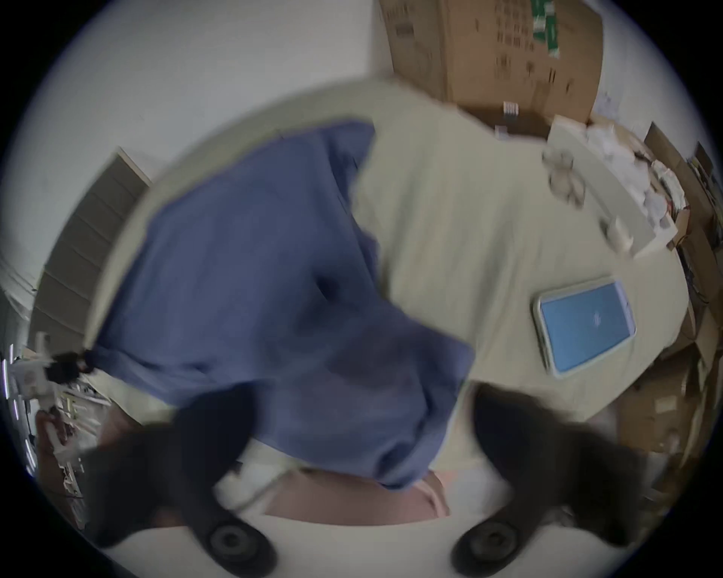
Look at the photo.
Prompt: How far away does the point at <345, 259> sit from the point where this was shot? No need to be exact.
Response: 17 centimetres

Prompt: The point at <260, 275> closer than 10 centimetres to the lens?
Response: No

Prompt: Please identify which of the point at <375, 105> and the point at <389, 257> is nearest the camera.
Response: The point at <389, 257>

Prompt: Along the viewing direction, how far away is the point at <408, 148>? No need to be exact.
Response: 21 centimetres

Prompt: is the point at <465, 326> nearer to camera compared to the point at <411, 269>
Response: Yes

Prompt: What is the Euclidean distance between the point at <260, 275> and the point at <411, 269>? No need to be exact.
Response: 13 centimetres

